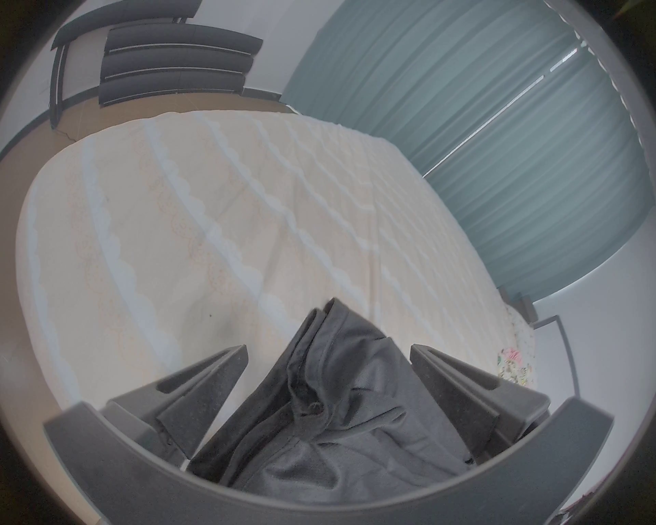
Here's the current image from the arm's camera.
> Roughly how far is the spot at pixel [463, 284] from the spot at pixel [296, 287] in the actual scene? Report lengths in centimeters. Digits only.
52.8
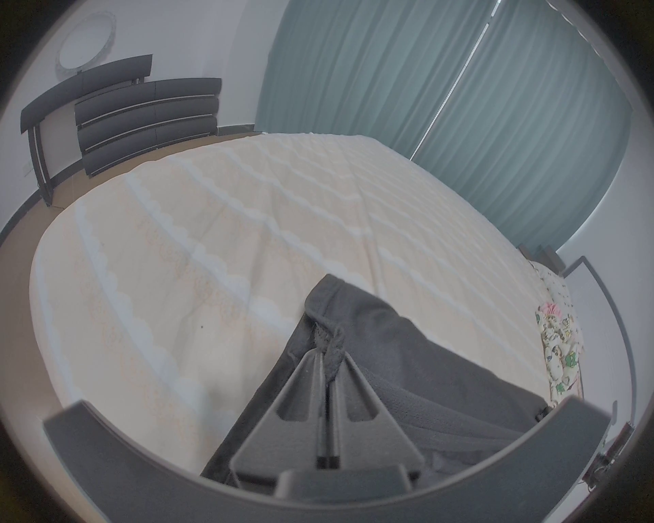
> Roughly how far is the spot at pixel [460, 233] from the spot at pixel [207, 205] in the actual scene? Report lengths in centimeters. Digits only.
56.5
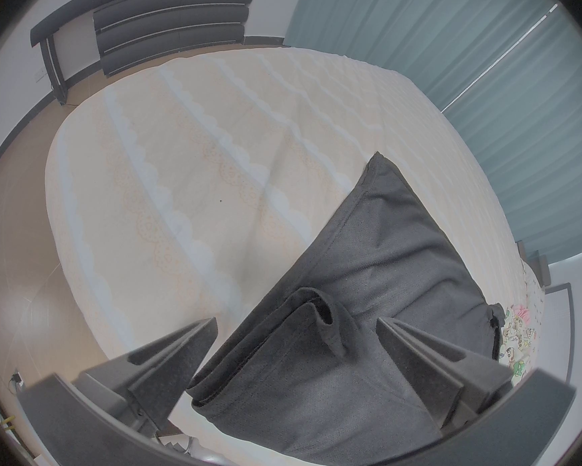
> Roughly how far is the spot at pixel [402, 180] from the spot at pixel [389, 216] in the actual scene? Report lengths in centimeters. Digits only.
5.8
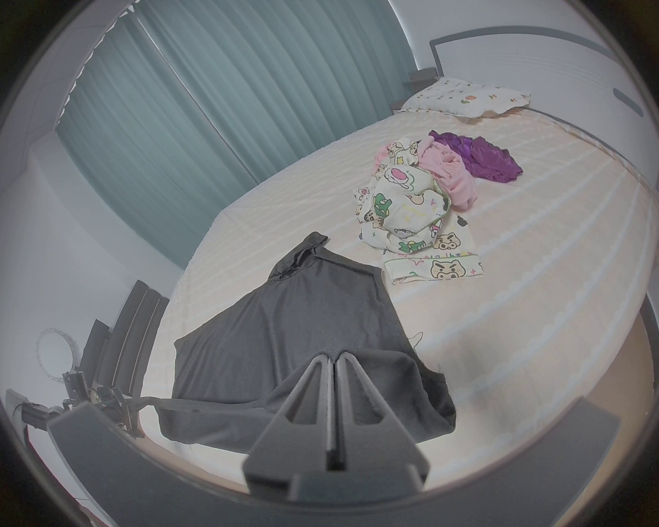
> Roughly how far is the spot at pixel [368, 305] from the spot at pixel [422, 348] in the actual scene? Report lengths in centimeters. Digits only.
9.7
